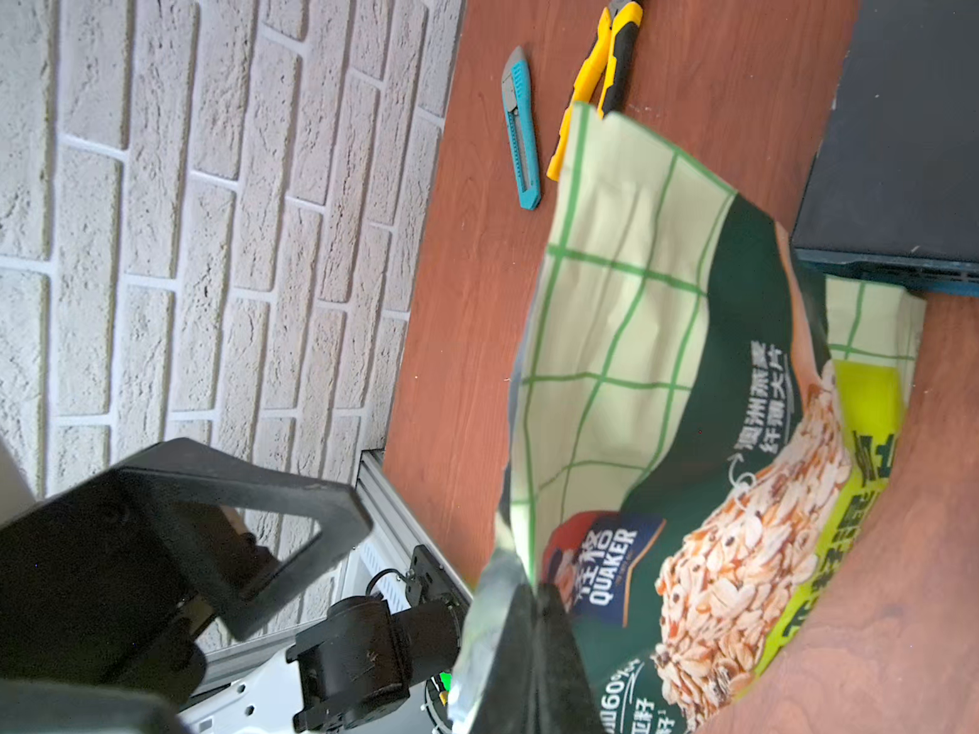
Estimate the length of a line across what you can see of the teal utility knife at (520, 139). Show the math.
True size ≈ 16.2 cm
Opposite edges: (512, 52), (528, 209)
Apparent size = √((528 − 512)² + (209 − 52)²) = 158 px
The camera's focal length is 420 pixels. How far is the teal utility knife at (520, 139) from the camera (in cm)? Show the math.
Distance from the camera = focal length × true size / apparent size = 420 × 16.2 / 158 = 43.1 cm
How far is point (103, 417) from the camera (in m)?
0.460
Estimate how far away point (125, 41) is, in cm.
39.7
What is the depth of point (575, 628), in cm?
7.9
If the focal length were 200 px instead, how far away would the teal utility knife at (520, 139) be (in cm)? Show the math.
Distance from the camera = focal length × true size / apparent size = 200 × 16.2 / 158 = 20.5 cm
